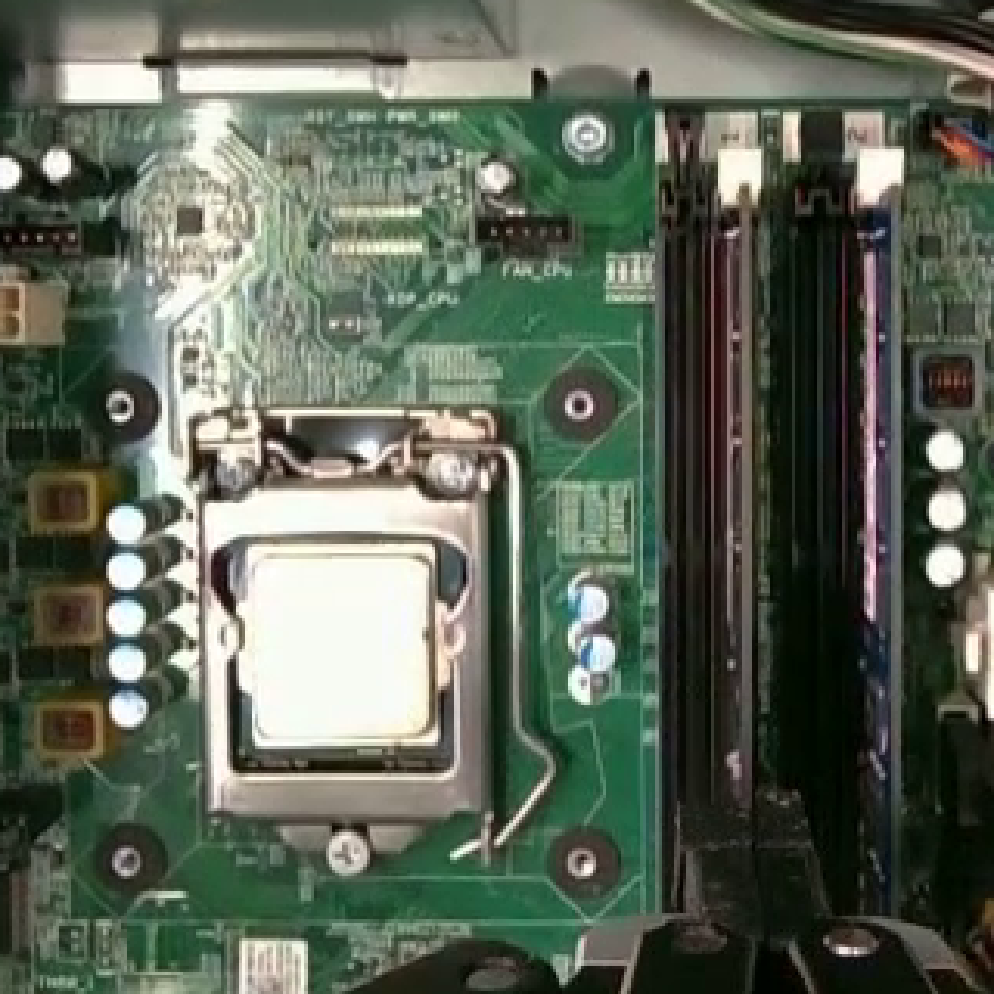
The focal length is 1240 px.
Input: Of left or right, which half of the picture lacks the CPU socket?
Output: right
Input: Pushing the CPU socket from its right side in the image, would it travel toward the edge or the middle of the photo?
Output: the edge
